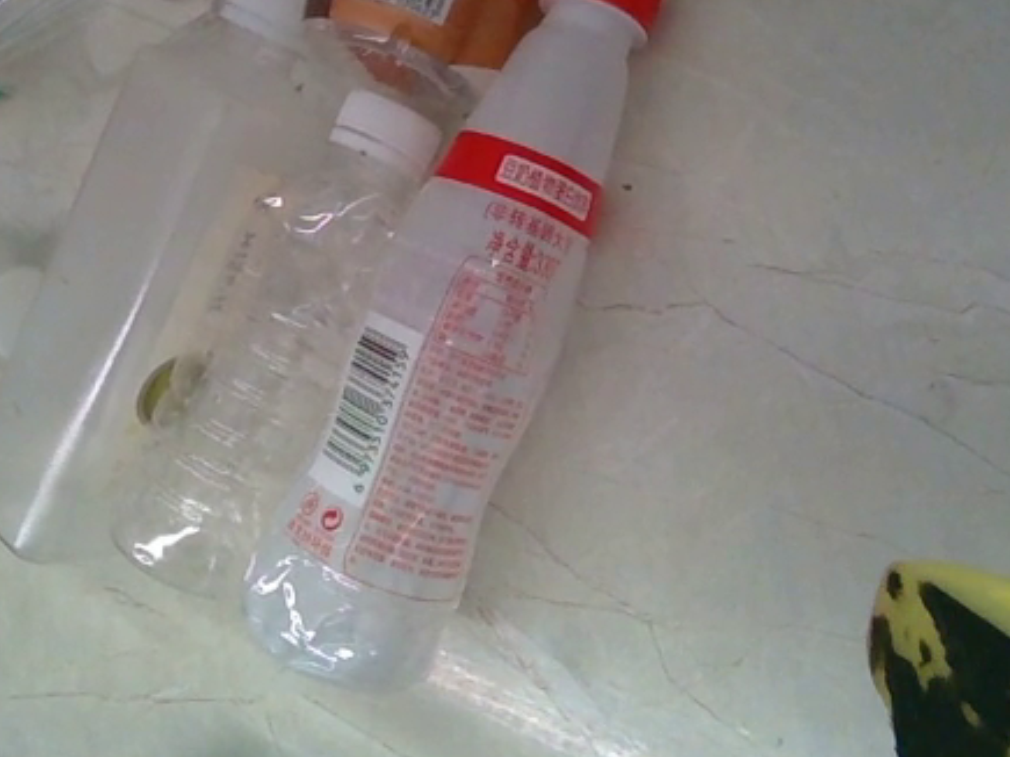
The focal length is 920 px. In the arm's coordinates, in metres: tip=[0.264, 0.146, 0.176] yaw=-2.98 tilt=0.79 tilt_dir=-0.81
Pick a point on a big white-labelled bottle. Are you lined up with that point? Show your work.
Big white-labelled bottle: at (356, 579)
Going straight down, the gripper lands at: (737, 497)
Offset right in the picture: about -0.079 m
Offset up in the picture: about -0.018 m
Picture right, in the arm's axes = (cos(yaw), sin(yaw)) = (cos(-2.98), sin(-2.98)) = (-0.987, -0.161)
Picture up, in the arm's axes = (-sin(yaw), cos(yaw)) = (0.161, -0.987)
Move = offset right * picture right + offset up * picture up = -0.079 * (-0.987, -0.161) + (-0.018) * (0.161, -0.987) = (0.075, 0.030) m
Goal = tip + move = (0.264, 0.146) + (0.075, 0.030) = (0.339, 0.176) m
Length of the move = sqrt(0.075^2 + 0.030^2) = 0.081 m
Lined up (within 0.02 m)? 0.081 >= 0.02, so no
